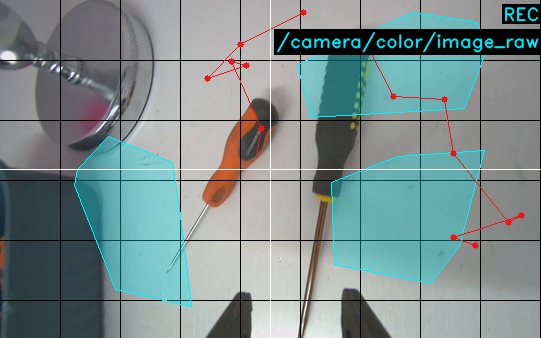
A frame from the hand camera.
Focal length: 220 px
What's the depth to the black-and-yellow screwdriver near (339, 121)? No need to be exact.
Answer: The camera is 12 centimeters from the black-and-yellow screwdriver near (339, 121).
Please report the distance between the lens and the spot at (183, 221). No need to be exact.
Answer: About 19 centimeters from the camera.
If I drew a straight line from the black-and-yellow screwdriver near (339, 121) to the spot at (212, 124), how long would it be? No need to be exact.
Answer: I'd say 11 centimeters.
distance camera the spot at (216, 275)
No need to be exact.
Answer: The spot at (216, 275) sits about 17 centimeters away.
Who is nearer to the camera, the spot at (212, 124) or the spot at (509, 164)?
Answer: Should be the spot at (509, 164).
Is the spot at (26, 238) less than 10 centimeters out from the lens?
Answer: No
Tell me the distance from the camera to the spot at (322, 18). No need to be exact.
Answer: 16 centimeters or so.
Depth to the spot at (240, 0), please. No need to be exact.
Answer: Roughly 19 centimeters.
